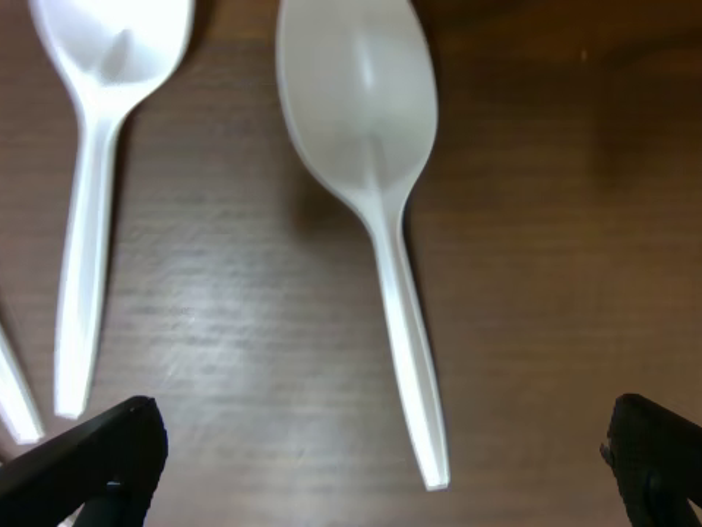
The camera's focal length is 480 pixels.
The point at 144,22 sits 119 mm from the camera.
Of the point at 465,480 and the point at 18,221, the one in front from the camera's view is the point at 18,221.
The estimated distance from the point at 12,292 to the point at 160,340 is 47 mm.
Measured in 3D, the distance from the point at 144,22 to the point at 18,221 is 70 mm.
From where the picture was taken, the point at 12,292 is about 151 mm away.
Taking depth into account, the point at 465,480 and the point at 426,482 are 14 mm apart.
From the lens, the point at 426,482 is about 167 mm away.
